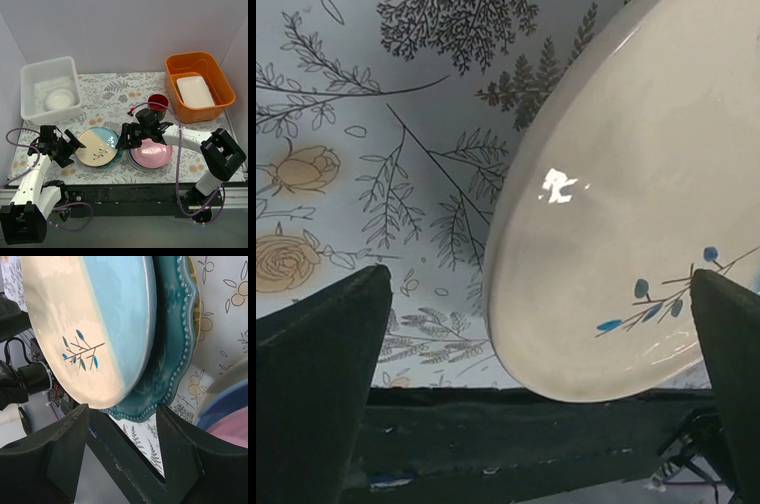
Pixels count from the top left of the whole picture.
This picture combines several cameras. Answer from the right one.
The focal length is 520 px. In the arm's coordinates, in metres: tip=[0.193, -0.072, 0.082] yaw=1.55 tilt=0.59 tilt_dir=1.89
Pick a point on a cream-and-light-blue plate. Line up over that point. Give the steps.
Cream-and-light-blue plate: at (712, 148)
Spot straight below the gripper: (527, 264)
Error right in the picture: about 0.072 m
Error up in the picture: about 0.017 m
Picture right, in the arm's axes = (cos(yaw), sin(yaw)) = (cos(1.55), sin(1.55)) = (0.021, 1.000)
Picture up, in the arm's axes = (-sin(yaw), cos(yaw)) = (-1.000, 0.021)
Move = error right * picture right + error up * picture up = 0.072 * (0.021, 1.000) + 0.017 * (-1.000, 0.021) = (-0.015, 0.072) m
Goal = tip + move = (0.193, -0.072) + (-0.015, 0.072) = (0.178, 0.000) m
Distance to move = sqrt((-0.015)^2 + 0.072^2) = 0.074 m
Lined up before moving (within 0.02 m)? 0.074 >= 0.02, so no
